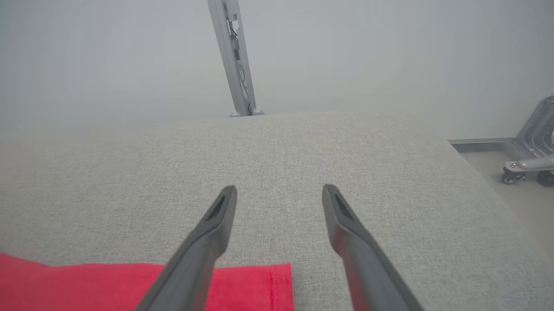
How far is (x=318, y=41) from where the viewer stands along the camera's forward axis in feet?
1.907

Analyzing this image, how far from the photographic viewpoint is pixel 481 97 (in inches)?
24.82

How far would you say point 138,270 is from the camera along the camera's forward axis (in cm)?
17.1

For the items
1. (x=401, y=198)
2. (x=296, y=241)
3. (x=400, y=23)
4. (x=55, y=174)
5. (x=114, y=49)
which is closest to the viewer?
(x=296, y=241)

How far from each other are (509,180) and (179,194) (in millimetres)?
887

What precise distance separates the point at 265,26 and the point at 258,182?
1.602ft

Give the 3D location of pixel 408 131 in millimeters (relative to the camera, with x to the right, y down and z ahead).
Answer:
(209, -35, 333)

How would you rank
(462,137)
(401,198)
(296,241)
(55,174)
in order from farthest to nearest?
(462,137), (55,174), (401,198), (296,241)

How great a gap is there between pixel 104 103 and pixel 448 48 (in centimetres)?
105.7

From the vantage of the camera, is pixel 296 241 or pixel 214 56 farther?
pixel 214 56

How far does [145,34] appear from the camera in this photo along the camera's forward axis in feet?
1.891

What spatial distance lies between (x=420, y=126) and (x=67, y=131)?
109.5 centimetres

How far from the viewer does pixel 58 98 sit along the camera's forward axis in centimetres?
68.8

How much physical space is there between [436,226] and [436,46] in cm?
57.7

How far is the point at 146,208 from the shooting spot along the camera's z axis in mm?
244

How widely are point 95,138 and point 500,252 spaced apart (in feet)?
2.008

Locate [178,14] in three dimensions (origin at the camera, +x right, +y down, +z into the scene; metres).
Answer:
(-0.253, -0.366, 0.547)

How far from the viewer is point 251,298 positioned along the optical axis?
0.146m

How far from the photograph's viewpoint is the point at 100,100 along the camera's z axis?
69.5cm

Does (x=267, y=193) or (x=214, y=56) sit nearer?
(x=267, y=193)

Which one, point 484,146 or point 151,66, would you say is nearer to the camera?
point 151,66

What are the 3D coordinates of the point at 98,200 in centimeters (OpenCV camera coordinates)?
(-22.4, 5.8, 26.4)

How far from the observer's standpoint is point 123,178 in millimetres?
292
